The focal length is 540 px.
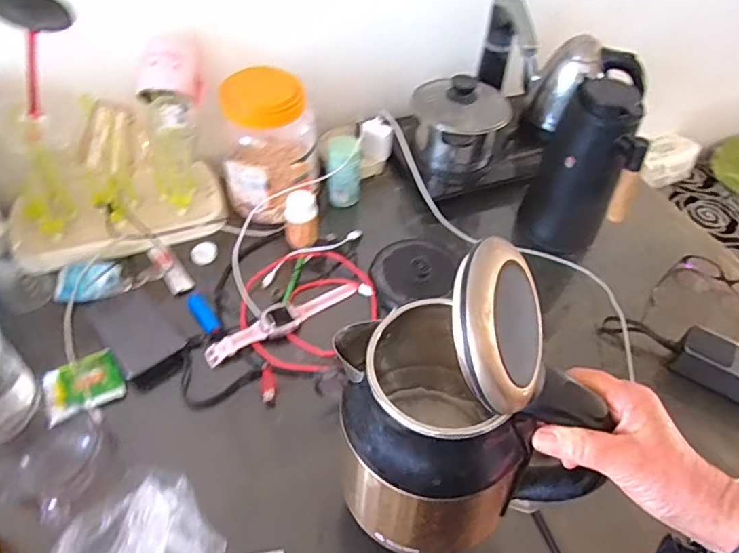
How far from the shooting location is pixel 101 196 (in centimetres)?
80.1

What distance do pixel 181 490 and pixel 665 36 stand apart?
196.4cm

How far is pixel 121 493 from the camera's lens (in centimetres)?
58.6

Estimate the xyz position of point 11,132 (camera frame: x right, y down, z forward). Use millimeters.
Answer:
(-503, -203, 767)

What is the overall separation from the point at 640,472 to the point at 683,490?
2.5cm

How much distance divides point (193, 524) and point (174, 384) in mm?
203

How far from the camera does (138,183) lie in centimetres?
86.5

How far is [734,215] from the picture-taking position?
4.587 feet

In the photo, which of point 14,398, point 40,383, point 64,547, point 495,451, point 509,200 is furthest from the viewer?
point 509,200

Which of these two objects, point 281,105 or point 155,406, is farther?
point 281,105

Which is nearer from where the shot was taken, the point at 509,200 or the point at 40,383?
the point at 40,383

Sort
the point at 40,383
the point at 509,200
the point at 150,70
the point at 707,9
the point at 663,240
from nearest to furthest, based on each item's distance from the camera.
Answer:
the point at 40,383, the point at 150,70, the point at 663,240, the point at 509,200, the point at 707,9

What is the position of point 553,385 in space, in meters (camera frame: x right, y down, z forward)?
(0.122, 0.072, 0.357)

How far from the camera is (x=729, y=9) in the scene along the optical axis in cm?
165.1

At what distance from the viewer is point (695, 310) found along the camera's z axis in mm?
826

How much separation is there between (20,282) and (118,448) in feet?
0.883

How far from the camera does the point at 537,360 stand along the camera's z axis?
33.9 cm

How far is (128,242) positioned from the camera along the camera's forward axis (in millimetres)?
803

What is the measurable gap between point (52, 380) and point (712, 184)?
1.592 m

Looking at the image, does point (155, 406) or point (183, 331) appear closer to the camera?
point (155, 406)

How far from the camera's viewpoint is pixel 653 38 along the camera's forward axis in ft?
5.906

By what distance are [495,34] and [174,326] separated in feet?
2.308

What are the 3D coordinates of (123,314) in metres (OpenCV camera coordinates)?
(-0.336, 0.051, 0.741)
